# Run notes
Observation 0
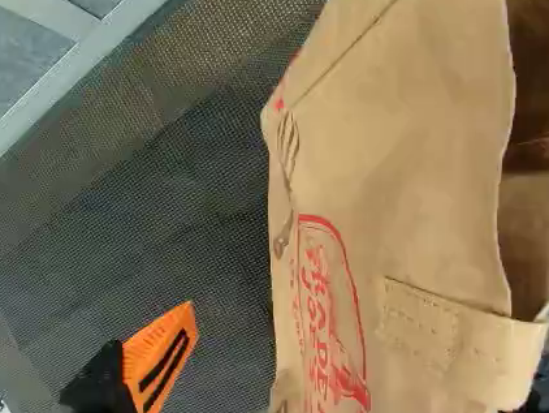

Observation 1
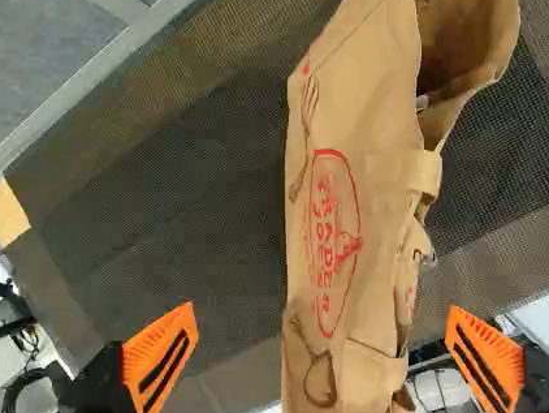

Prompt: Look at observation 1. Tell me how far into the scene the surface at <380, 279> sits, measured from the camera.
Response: ~170 millimeters

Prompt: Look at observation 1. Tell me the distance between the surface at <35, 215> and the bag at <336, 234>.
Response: ~639 millimeters

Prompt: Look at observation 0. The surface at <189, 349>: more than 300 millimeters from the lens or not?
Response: No

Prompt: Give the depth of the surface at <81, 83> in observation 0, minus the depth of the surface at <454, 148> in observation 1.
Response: 69 millimeters

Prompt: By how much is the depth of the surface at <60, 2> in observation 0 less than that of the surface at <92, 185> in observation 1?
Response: 225 millimeters

